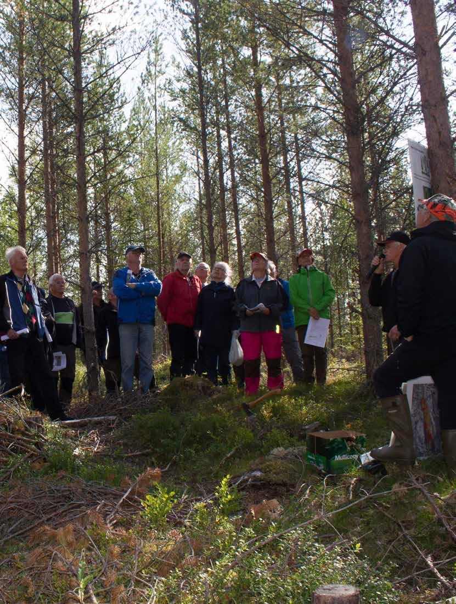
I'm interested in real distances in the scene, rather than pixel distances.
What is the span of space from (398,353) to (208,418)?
2.61 metres

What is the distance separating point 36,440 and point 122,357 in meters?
2.69

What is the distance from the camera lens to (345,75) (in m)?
7.63

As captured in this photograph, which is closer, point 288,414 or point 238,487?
point 238,487

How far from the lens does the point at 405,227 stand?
798 cm

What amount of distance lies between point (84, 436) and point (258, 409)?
2.14 m

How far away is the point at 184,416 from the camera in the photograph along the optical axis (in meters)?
6.30

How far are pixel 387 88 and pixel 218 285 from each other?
148 inches

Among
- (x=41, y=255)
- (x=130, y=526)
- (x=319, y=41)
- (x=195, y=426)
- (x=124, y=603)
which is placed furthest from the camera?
(x=41, y=255)

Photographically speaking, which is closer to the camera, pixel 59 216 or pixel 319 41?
pixel 319 41

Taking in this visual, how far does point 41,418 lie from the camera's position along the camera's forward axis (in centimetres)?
575

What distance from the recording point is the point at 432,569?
2.89 m

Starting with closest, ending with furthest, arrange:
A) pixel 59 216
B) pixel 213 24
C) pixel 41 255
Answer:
pixel 213 24 → pixel 59 216 → pixel 41 255

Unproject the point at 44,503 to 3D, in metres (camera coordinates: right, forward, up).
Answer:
(-1.39, 4.03, -1.53)

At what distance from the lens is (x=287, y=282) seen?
330 inches

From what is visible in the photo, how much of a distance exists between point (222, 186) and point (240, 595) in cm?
1326

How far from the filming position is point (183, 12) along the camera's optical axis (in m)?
12.9

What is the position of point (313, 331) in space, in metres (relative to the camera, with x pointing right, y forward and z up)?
(1.25, 7.82, -0.43)

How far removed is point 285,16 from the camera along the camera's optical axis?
24.2 feet

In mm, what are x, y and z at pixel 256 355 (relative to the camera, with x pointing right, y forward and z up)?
(411, 7668, -767)

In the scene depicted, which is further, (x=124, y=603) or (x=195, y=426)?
(x=195, y=426)

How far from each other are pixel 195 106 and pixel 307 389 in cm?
913

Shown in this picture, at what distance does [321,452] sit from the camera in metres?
4.59
